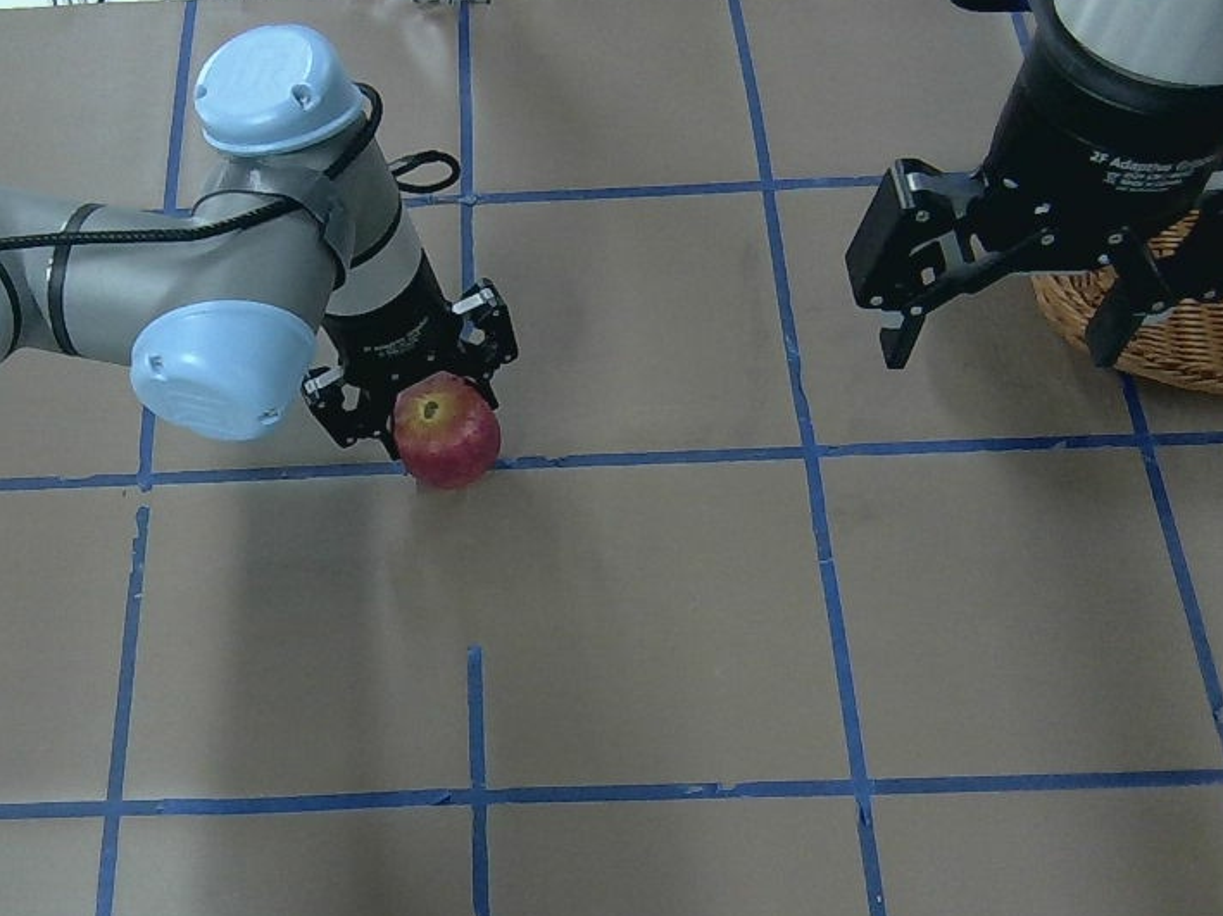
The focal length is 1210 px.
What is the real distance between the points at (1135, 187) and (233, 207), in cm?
36.5
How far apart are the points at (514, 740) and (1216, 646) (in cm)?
47.1
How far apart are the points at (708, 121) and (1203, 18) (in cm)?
65.7
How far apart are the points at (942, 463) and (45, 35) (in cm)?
84.7
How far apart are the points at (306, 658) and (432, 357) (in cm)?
23.0
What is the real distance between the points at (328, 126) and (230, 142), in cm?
4.7
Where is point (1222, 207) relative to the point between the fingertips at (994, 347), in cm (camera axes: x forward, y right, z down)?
-8.3, 5.0, -4.4
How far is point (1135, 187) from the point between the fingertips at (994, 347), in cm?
13.8
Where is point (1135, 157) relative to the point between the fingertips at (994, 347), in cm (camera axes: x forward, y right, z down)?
-14.1, -1.6, -4.8
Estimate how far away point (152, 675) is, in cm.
83.3
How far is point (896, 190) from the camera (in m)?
0.472
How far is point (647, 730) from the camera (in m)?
0.798
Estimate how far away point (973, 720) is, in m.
0.792
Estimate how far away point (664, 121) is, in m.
1.000
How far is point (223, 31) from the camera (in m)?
1.080
